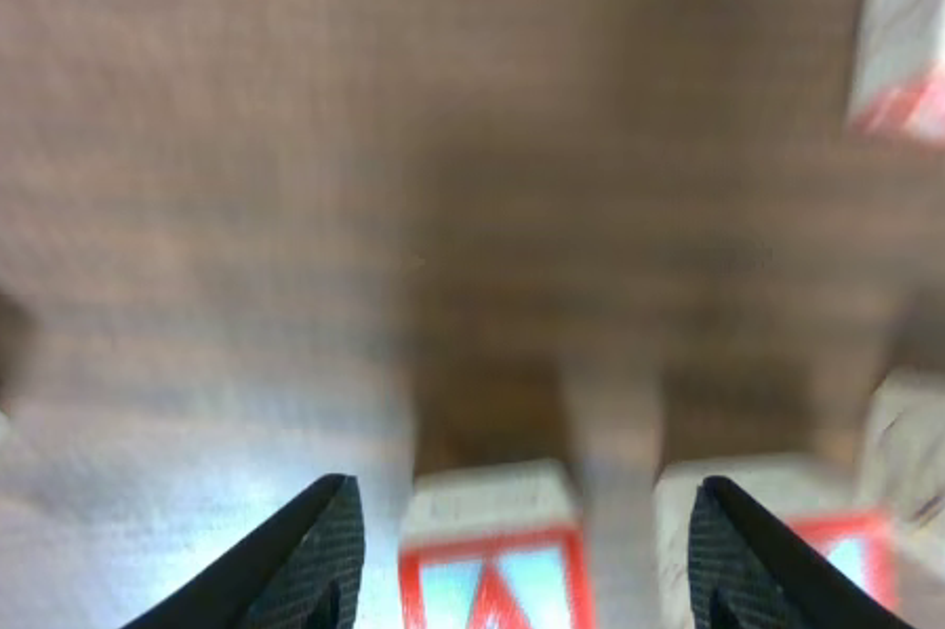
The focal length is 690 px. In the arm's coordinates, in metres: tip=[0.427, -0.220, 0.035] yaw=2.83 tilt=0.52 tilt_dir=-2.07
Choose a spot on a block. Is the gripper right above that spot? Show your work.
Block: at (495, 583)
Spot straight below the gripper: (494, 449)
Gap right in the image ≈ -0.001 m
Gap up in the image ≈ -0.015 m
Image right, in the arm's axes = (cos(yaw), sin(yaw)) = (cos(2.83), sin(2.83)) = (-0.952, 0.307)
Image up, in the arm's axes = (-sin(yaw), cos(yaw)) = (-0.307, -0.952)
Move = gap right · image right + gap up · image up = -0.001 · (-0.952, 0.307) + (-0.015) · (-0.307, -0.952) = (0.006, 0.014) m
Target = tip + move = (0.427, -0.220) + (0.006, 0.014) = (0.433, -0.206) m
Length of the move = √(0.006² + 0.014²) = 0.015 m
Lined up (within 0.02 m)? 0.015 < 0.02, so yes
